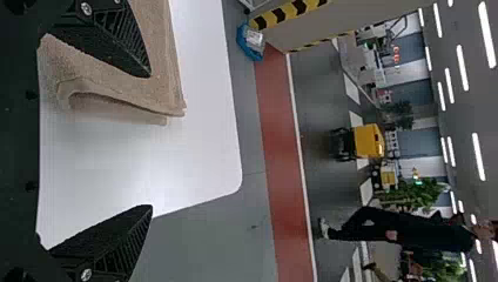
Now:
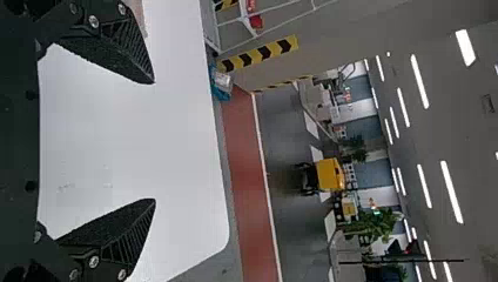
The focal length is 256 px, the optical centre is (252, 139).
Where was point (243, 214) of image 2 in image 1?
[274, 176]
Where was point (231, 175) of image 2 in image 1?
[263, 137]
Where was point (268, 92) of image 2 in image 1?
[304, 52]
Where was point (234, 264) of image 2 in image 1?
[263, 221]
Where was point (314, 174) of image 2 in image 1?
[351, 140]
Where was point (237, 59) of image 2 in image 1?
[270, 15]
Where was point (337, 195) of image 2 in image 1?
[376, 163]
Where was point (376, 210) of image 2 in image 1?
[418, 180]
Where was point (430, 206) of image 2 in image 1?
[483, 178]
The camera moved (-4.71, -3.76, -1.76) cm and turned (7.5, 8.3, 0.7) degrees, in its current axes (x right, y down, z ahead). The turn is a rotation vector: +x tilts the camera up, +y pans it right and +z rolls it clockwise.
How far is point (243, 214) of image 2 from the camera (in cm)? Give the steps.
Same point in image 1: (274, 176)
Lens distortion: small
Corrected for the turn = (274, 176) rotated by (-7.5, -8.3, -0.7) degrees = (238, 211)
Shift in x = 238 - 243 = -5 px, too small to triangulate
Depth by eye ~ 236.2 cm
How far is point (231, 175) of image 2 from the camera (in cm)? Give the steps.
Same point in image 1: (263, 137)
Lens distortion: small
Corrected for the turn = (263, 137) rotated by (-7.5, -8.3, -0.7) degrees = (226, 171)
Shift in x = 226 - 231 = -5 px, too small to triangulate
Depth by eye ~ 232.3 cm
